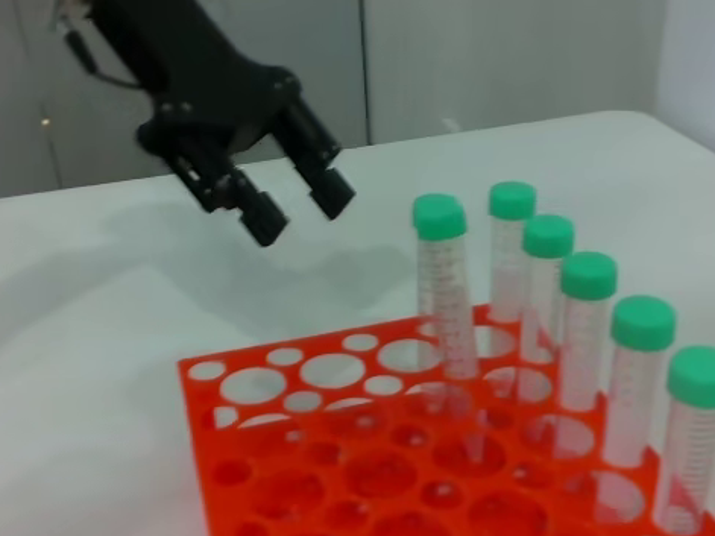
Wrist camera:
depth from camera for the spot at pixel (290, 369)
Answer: around 410 mm
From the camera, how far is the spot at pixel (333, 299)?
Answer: around 572 mm
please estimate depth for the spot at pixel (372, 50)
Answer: around 1727 mm
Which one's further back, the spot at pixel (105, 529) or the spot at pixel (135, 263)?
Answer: the spot at pixel (135, 263)
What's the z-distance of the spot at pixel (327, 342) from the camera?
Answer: around 431 mm
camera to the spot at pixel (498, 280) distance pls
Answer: around 427 mm
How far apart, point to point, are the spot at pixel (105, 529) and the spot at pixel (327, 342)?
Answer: around 129 mm
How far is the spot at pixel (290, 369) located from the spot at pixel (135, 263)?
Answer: around 250 mm
